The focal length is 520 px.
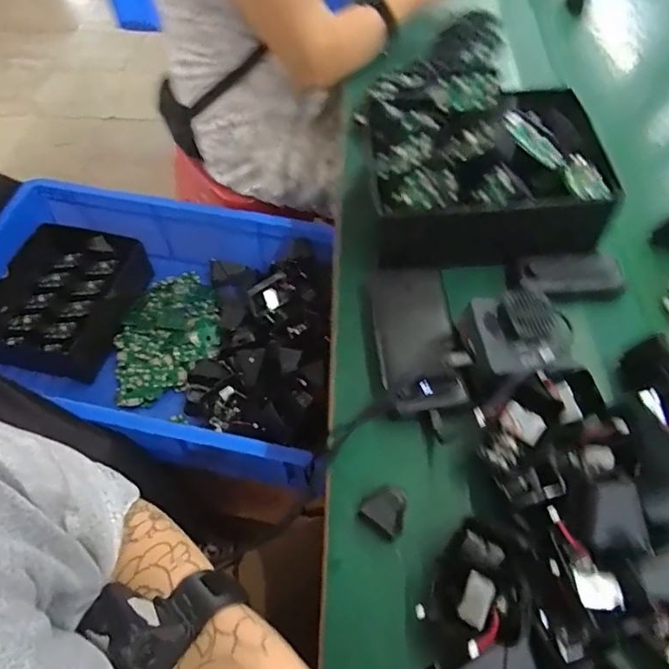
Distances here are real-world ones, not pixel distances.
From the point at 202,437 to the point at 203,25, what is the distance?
607 millimetres

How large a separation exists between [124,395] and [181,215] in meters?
0.310

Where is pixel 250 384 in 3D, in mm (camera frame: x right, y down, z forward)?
(-125, 75, 776)

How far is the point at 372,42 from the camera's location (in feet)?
2.385

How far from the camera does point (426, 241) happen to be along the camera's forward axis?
520 mm

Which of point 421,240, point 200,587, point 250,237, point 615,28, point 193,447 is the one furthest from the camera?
point 615,28

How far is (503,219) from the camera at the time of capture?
0.526 m

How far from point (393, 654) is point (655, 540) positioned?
196 millimetres

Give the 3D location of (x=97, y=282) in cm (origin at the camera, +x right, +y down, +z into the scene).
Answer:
(-41.2, -9.1, 90.7)

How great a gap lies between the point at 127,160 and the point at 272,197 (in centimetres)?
115.4

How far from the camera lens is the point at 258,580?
54.5 cm

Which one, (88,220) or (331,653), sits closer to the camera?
(331,653)

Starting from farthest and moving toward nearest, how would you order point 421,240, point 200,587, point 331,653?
point 421,240 > point 331,653 > point 200,587

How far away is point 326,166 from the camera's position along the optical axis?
3.044 feet

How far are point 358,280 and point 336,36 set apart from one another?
1.290ft

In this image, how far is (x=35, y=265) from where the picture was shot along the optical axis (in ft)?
3.010

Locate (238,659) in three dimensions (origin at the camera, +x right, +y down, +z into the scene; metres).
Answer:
(-0.051, 0.171, 0.274)

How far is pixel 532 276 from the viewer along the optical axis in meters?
0.524

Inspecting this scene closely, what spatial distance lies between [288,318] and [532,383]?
413 mm

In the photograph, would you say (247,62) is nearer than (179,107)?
Yes

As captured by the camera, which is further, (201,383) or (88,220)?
(88,220)

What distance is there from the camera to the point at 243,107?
85.8 cm

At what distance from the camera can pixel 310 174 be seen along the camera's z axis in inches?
37.04
